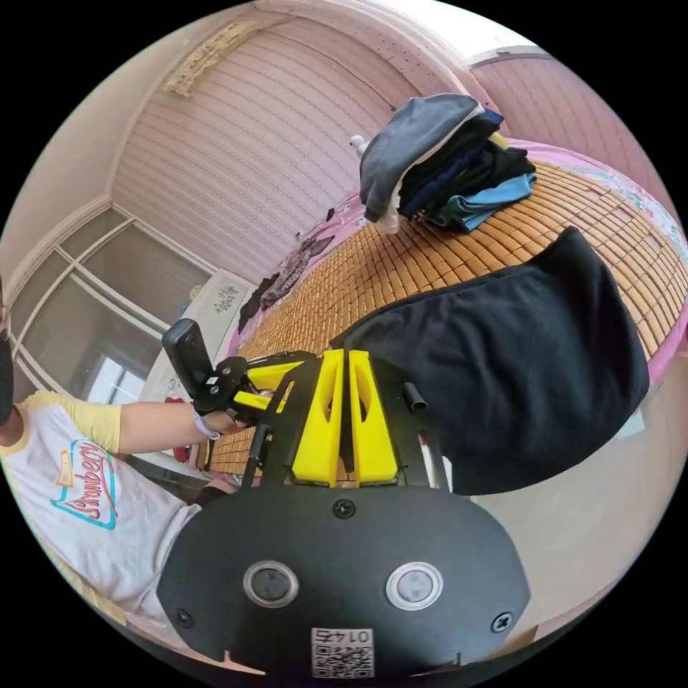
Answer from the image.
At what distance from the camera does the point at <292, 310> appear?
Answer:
That's 29.9 in.
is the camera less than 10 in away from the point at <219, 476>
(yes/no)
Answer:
no
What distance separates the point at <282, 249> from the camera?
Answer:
Roughly 66.0 in.
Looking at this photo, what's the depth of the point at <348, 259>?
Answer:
Looks like 23.3 in.
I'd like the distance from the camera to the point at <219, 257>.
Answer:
65.6 in.
